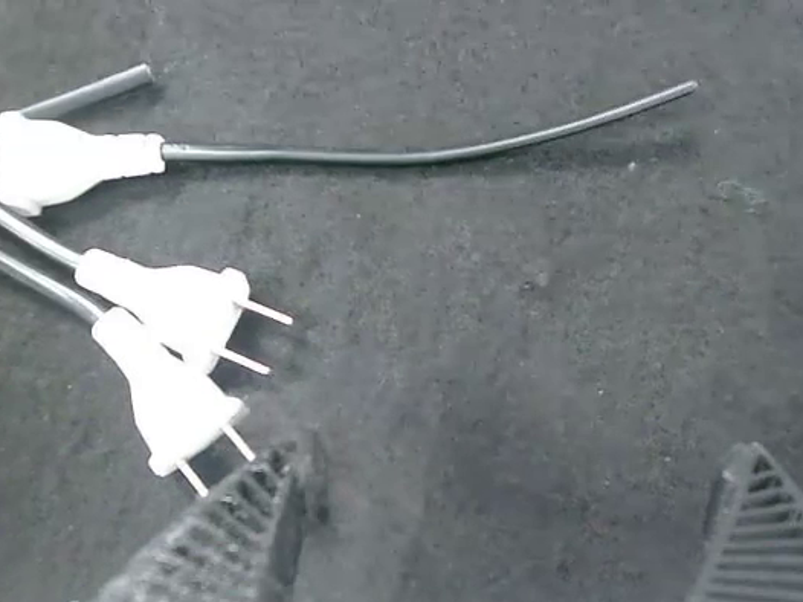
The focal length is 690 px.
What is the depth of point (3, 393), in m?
0.168
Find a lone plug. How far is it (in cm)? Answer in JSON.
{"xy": [54, 161], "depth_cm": 16.7}
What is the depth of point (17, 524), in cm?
16.1
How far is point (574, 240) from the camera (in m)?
0.166
